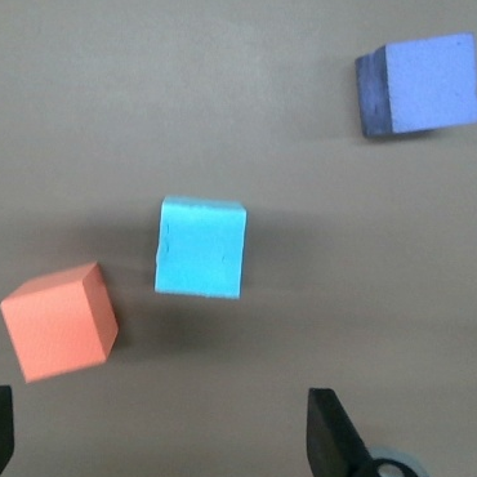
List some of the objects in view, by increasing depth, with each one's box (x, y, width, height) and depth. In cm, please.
blue cube: [155, 196, 91, 102], 34.1 cm
orange cube: [1, 263, 118, 120], 34.4 cm

